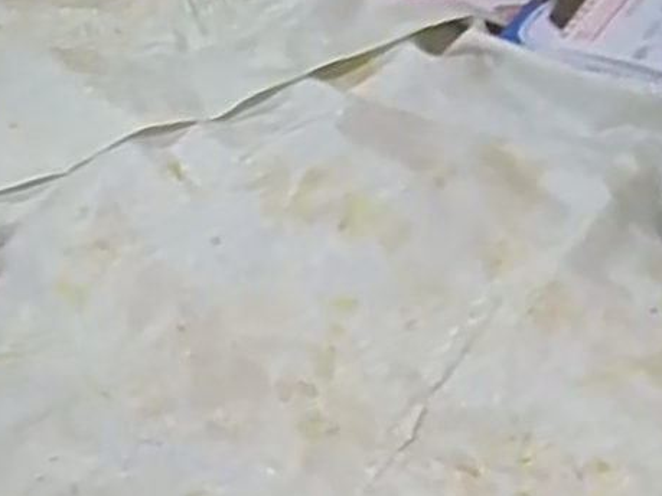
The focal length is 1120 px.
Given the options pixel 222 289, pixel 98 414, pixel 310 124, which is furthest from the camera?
pixel 310 124

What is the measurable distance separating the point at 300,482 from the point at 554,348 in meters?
0.133

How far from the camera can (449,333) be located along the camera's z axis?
0.528 m

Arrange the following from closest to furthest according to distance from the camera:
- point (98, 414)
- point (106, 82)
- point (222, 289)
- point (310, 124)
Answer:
point (98, 414), point (222, 289), point (310, 124), point (106, 82)

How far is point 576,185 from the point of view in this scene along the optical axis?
1.895 feet

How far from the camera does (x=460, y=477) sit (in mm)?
475

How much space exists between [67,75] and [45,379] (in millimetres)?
247

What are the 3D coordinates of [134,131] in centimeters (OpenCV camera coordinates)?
(-11.2, -6.6, 63.9)

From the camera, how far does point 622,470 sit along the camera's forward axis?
0.470 m

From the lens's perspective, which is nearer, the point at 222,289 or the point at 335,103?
the point at 222,289

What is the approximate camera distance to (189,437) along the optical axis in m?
0.496

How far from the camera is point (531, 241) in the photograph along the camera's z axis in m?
0.558

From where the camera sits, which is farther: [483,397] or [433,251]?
[433,251]

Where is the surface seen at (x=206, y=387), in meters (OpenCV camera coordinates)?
(-0.057, 0.064, 0.516)

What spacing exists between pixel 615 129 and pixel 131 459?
1.035 ft

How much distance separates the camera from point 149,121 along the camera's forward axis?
0.641 meters

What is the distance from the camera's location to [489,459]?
485 mm

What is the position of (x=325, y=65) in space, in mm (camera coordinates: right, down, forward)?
(-4, -107, 665)

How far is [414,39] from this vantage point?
0.666m

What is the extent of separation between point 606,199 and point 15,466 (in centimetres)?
31.1

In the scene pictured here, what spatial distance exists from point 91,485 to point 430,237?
0.672ft

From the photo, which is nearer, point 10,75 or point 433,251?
point 433,251

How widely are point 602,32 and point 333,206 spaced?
0.199 metres
